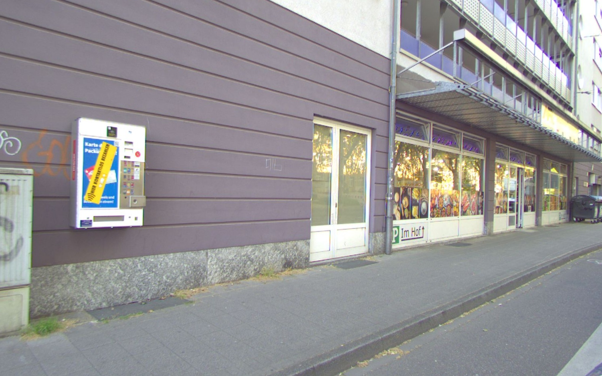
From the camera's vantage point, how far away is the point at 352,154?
7751 mm

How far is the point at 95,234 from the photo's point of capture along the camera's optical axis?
13.0 feet

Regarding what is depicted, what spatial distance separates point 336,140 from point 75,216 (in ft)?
15.3

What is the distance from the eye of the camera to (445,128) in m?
11.3

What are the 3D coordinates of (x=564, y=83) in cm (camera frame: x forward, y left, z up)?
(2093, -1292, 497)

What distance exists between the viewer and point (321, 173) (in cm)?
701

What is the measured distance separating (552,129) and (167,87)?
12.4 metres

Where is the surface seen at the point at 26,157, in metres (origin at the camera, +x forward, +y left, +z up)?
(3.50, 2.56, 0.27)

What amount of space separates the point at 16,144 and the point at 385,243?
669 cm

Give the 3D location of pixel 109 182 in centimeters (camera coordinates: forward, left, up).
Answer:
(382, 191, 6)

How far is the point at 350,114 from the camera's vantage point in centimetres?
736

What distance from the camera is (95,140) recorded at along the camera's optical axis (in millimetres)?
3739

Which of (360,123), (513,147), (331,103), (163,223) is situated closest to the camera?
(163,223)

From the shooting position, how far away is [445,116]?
34.0ft

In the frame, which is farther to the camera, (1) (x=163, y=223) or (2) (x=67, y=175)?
(1) (x=163, y=223)

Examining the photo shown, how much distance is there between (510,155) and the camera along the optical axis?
15008mm

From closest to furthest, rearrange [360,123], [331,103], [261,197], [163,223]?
[163,223]
[261,197]
[331,103]
[360,123]

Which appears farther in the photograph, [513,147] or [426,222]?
[513,147]

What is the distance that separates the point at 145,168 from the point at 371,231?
5.05m

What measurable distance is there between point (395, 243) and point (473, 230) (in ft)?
15.1

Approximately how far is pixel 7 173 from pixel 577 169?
26.1m

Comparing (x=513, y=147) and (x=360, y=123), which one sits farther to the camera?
(x=513, y=147)

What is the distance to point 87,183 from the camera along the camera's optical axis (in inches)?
144
